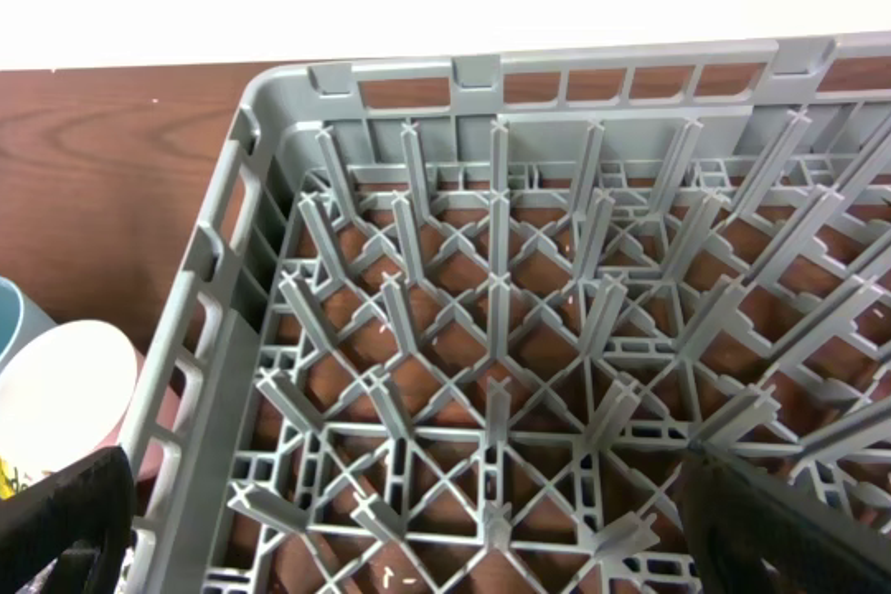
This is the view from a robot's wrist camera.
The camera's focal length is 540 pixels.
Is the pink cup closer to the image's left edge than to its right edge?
Yes
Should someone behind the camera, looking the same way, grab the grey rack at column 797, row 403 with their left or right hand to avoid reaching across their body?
Right
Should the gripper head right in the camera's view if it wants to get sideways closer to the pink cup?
No
